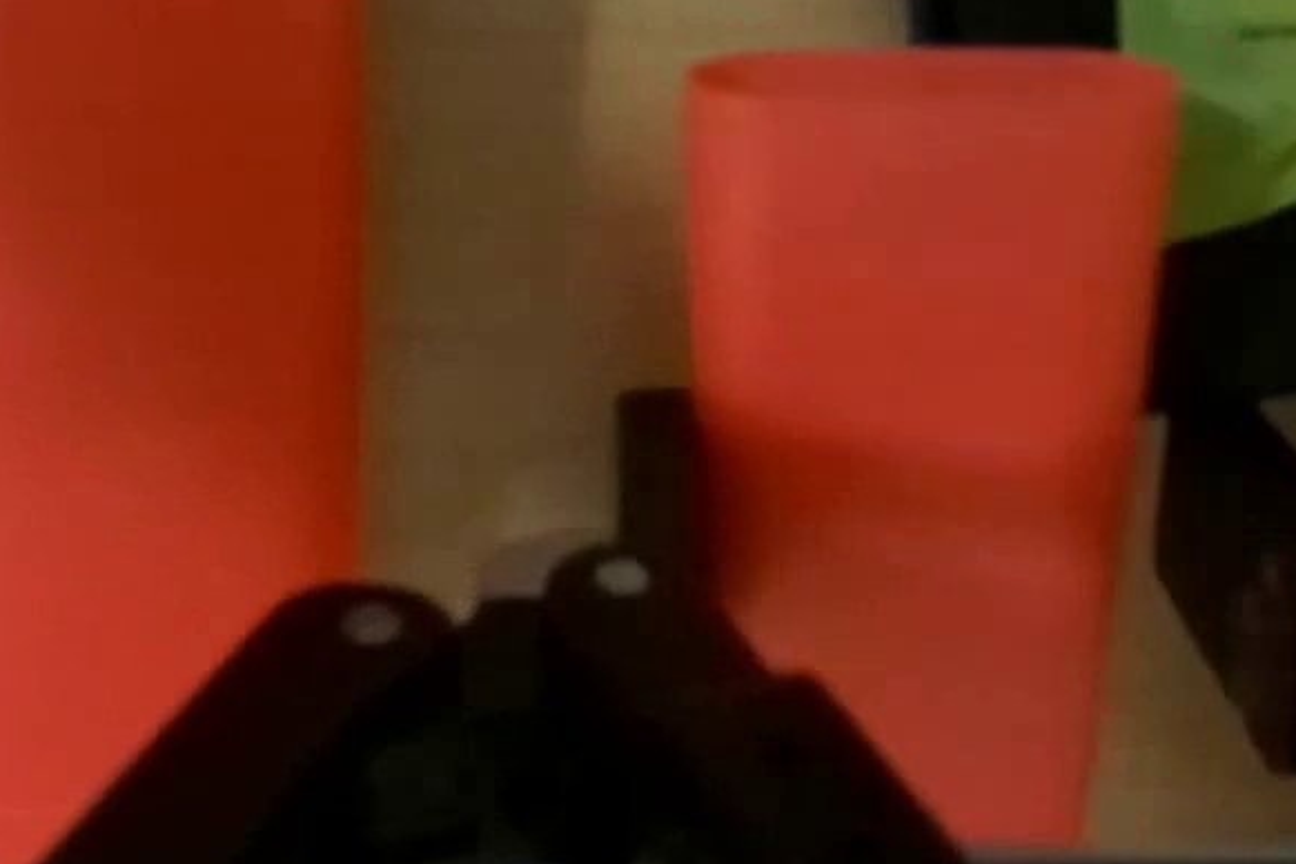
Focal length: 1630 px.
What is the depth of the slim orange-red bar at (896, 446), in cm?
15.0
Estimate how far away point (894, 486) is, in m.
0.148
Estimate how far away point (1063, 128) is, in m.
0.139
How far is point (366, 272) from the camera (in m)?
0.167
